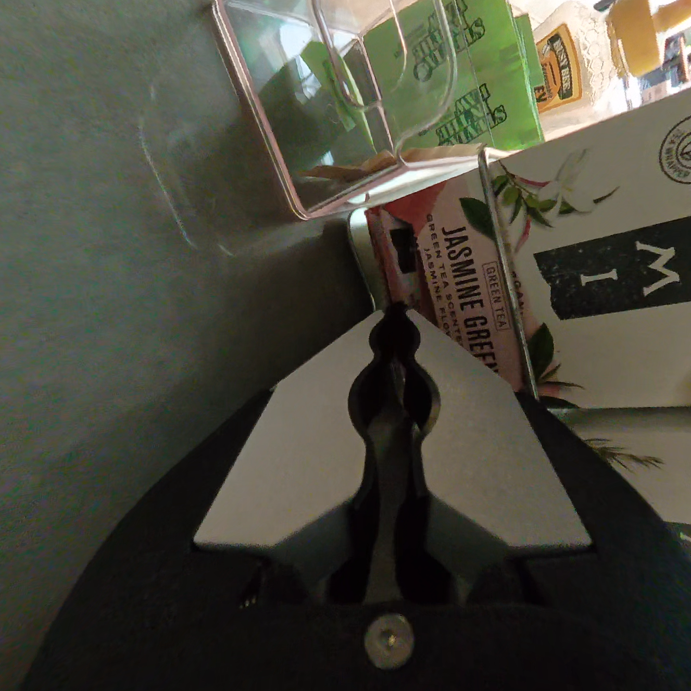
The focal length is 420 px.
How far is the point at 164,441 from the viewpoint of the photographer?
12.1 cm

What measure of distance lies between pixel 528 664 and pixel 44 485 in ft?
0.341

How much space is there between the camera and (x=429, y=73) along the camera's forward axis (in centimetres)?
19.0

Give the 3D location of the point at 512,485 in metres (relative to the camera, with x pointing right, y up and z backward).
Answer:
(0.030, -0.024, -0.070)

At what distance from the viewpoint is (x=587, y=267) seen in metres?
0.113

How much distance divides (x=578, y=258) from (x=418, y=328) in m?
0.051

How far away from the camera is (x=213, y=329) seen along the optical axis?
0.442 ft

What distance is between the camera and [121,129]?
0.409ft

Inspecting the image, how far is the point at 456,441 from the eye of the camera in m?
0.080

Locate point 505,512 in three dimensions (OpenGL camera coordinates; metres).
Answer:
(0.027, -0.027, -0.065)

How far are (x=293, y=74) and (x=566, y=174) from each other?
0.115 m

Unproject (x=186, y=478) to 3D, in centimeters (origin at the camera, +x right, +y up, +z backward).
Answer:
(-2.7, -2.4, -7.7)

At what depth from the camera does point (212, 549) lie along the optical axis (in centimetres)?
6.6

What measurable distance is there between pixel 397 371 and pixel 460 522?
0.365 ft

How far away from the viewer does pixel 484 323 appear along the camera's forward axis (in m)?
0.139

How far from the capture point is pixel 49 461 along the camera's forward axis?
10.4 cm
